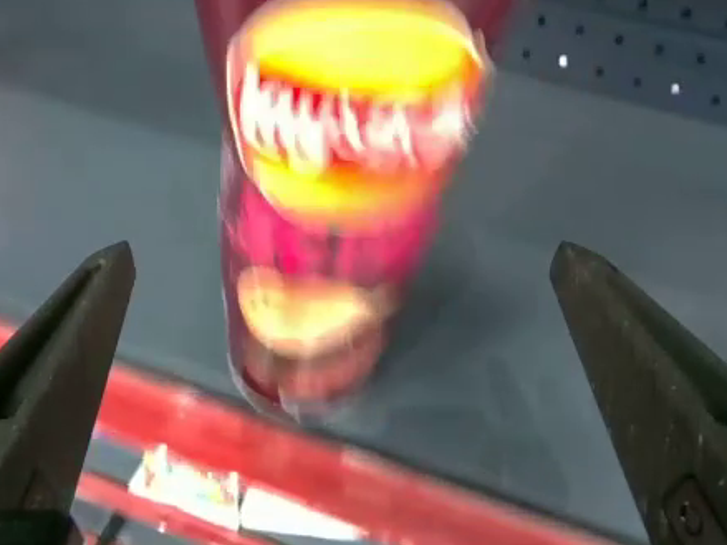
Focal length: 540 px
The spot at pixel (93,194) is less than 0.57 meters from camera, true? yep
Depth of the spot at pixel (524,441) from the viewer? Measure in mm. That's 243 millimeters.
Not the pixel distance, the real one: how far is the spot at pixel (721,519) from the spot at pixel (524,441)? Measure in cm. ~17.1 centimeters
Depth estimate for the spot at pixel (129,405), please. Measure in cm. 22.7 centimeters from the camera.
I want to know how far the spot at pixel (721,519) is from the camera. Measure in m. Maybe 0.078 meters.
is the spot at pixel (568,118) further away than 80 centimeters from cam nope
